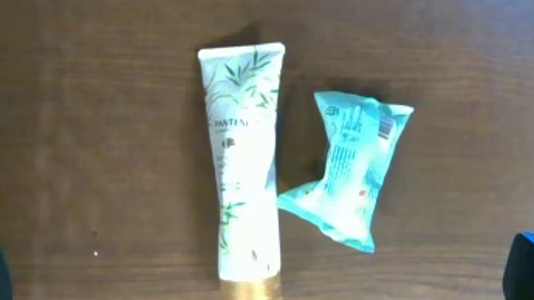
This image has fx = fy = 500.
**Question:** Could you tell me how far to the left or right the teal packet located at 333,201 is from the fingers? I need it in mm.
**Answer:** 54 right

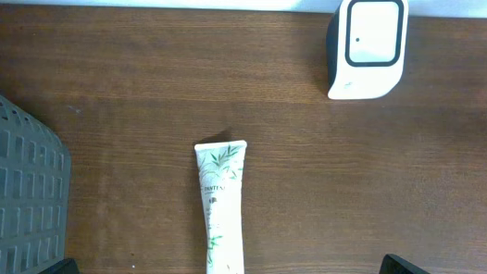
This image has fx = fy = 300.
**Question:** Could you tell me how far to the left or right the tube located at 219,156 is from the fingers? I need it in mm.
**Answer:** 18 left

